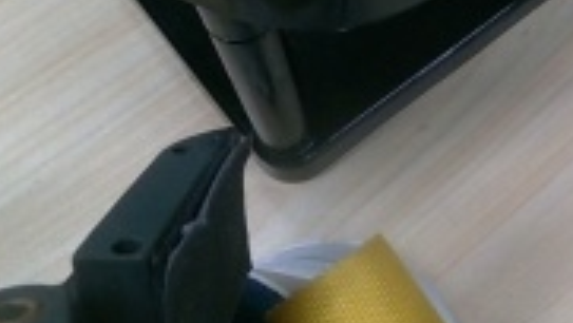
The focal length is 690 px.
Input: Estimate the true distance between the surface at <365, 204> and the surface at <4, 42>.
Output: Approx. 13.6 cm.
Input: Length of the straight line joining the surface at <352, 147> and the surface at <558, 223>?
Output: Approx. 6.7 cm.
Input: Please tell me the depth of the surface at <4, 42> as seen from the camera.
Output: Approx. 24.6 cm.
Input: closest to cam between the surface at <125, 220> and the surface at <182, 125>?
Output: The surface at <125, 220>.
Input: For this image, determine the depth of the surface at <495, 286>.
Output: Approx. 19.5 cm.
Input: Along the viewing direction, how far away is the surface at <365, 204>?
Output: Approx. 20.9 cm.
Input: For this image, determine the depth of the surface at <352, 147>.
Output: Approx. 21.5 cm.
